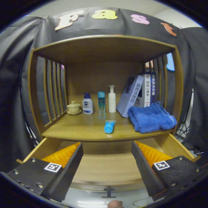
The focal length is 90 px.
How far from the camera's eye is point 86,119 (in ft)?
1.524

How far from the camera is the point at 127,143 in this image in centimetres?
41.2

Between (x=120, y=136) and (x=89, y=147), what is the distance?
0.186 meters

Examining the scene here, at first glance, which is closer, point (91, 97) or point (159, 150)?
point (159, 150)

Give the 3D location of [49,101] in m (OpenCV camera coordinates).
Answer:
(-0.250, -0.014, 0.383)

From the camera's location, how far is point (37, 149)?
0.229 meters

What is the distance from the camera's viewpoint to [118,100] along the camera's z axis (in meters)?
0.612

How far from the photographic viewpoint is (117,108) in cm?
58.7

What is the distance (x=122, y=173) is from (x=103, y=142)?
21.9cm

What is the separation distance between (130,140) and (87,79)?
1.574 feet

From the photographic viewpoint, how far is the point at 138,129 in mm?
305

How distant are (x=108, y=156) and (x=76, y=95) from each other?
46.2 centimetres

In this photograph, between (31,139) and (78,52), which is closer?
(78,52)

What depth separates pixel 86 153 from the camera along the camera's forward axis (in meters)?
0.342

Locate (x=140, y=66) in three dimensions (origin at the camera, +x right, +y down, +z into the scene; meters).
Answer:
(0.241, -0.295, 0.561)

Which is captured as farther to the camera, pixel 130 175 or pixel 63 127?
pixel 63 127

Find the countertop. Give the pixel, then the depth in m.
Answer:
(85, 127), 0.374 m

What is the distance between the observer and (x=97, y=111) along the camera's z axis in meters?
0.585
